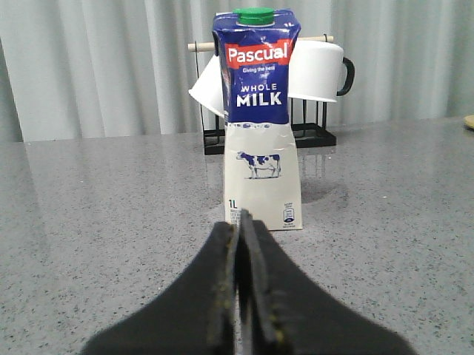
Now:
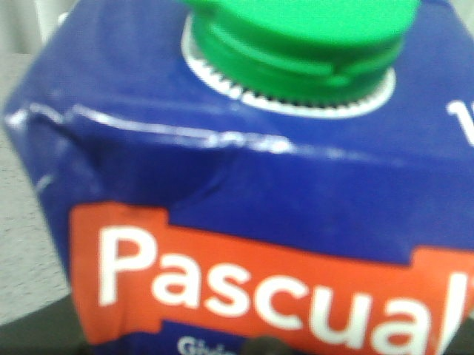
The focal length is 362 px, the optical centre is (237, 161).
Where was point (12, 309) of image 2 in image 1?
[191, 199]
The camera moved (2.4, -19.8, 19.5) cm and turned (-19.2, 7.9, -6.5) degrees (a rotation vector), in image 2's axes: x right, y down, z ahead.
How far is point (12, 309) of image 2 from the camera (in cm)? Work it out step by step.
Match in image 1: (191, 199)
Lens distortion: small
With the camera's turn undone = (191, 199) rotated by (19.2, -7.9, 6.5) degrees = (140, 67)
Parallax in y = 67 − 309 = -242 px
Pixels from centre = 67 − 161 = -94 px
Depth = (focal length × move down − pixels from centre × move ahead) ÷ parallax = (362 × (-19.8) − (-94) × 19.5) ÷ (-242) = (-7167.6 − (-1833)) ÷ (-242) = -5334.6 ÷ (-242) = 22.0 cm
